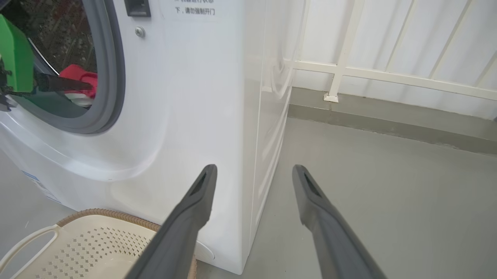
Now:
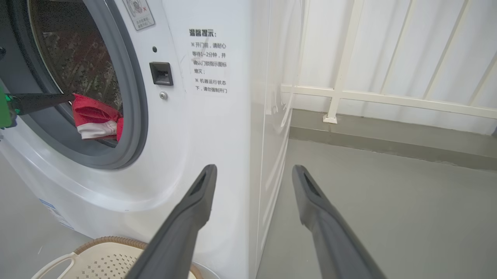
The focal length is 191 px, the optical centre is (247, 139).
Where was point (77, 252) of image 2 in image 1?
[60, 224]
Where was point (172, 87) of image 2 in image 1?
[150, 20]
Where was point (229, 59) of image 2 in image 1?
out of view
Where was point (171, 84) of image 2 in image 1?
[148, 15]
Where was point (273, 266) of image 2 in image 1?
[268, 242]
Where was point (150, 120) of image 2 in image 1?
[126, 68]
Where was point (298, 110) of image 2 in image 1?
[297, 88]
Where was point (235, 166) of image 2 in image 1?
[226, 120]
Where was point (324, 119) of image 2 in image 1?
[325, 97]
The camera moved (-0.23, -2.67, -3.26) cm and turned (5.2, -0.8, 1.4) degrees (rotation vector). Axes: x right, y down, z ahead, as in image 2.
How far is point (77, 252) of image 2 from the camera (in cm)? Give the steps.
Same point in image 1: (60, 224)
Lens distortion: too large to triangulate
Depth ≈ 34.1 cm
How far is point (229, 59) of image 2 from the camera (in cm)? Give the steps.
Same point in image 1: out of view, so can't triangulate
Depth ≈ 13.5 cm
